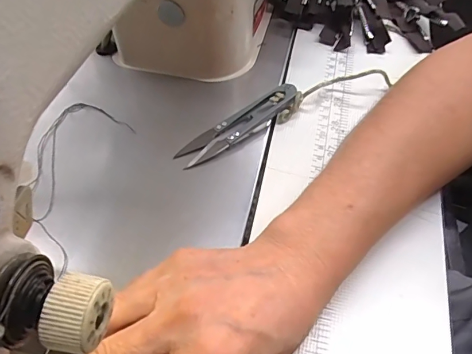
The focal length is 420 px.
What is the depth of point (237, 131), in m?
0.297
